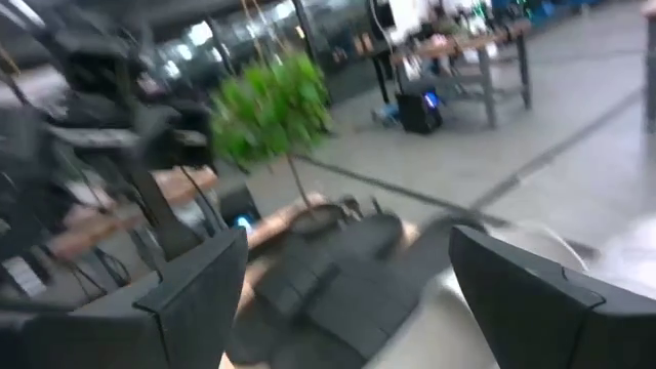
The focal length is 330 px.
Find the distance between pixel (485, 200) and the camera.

2.4 meters

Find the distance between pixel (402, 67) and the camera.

4.1 meters

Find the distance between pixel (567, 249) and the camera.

0.3 meters

